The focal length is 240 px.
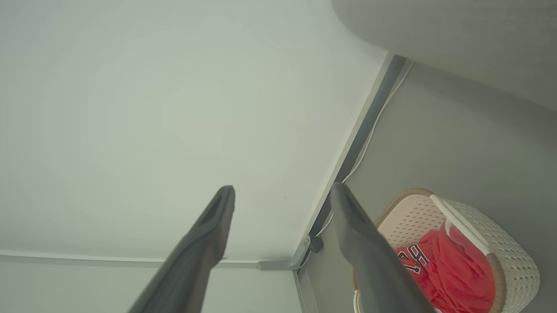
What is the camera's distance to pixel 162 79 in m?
0.612

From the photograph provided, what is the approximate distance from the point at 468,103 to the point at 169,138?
2.398 feet

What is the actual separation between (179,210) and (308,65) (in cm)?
61.6

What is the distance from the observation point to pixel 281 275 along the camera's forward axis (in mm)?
1082

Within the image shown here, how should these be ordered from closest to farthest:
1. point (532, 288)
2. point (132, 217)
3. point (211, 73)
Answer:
point (532, 288) < point (211, 73) < point (132, 217)

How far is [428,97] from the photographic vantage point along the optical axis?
601mm

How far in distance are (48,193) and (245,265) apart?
2.358 feet

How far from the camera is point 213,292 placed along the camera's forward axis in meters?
0.915

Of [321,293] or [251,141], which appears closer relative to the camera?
[251,141]

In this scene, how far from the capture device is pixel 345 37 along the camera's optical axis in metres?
0.656

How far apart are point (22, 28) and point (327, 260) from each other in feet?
3.548

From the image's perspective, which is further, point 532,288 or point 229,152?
point 229,152

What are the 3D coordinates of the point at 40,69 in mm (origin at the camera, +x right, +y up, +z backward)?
(-547, 202, -548)

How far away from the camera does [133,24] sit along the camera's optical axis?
0.547 metres

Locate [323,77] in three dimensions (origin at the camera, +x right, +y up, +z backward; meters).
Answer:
(0.127, 0.222, -0.696)

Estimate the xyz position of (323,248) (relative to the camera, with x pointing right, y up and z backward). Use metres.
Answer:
(0.181, -0.376, -0.961)

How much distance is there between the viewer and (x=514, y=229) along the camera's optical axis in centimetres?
38.0

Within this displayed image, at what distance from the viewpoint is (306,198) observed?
903 mm

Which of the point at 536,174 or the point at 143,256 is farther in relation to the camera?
the point at 143,256

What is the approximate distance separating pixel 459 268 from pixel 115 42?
0.811 meters

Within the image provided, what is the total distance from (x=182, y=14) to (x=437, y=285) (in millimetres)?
756

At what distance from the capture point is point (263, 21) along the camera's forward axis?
1.964ft

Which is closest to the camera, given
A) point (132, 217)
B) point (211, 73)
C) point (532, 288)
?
point (532, 288)
